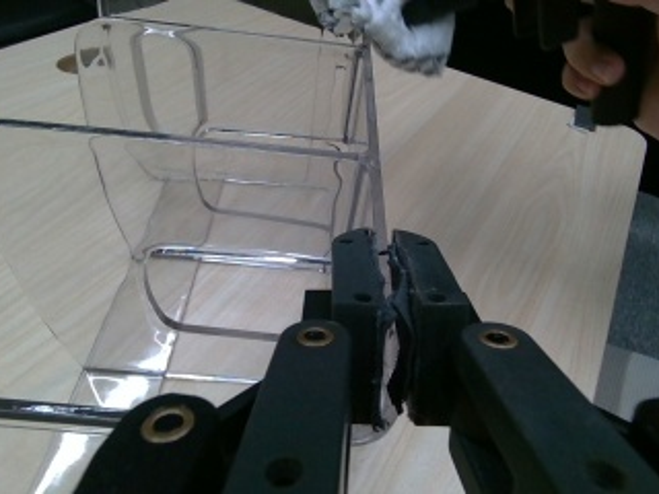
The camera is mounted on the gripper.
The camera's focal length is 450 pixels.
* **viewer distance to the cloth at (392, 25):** 17.7 centimeters
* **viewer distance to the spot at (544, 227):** 32.7 centimeters
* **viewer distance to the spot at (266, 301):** 26.7 centimeters
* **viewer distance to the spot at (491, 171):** 37.1 centimeters
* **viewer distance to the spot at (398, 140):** 39.3 centimeters
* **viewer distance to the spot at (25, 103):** 39.8 centimeters
